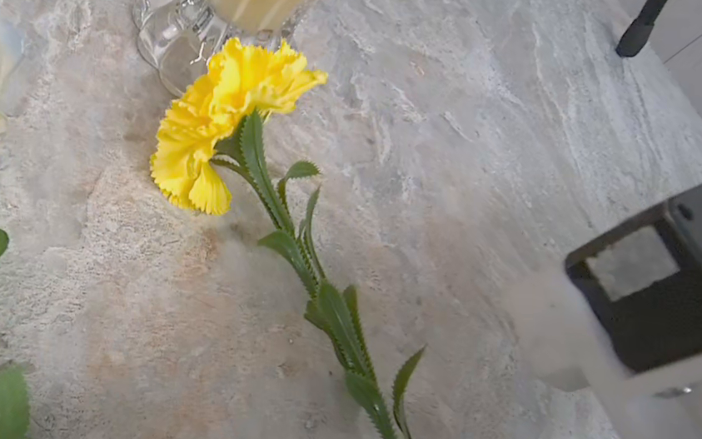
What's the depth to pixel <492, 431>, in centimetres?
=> about 28.2 centimetres
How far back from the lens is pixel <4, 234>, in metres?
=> about 0.157 metres
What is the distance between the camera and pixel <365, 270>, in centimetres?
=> about 28.4 centimetres
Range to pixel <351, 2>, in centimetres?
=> about 39.4 centimetres
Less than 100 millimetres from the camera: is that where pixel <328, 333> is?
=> nope
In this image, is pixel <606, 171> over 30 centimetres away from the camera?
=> yep
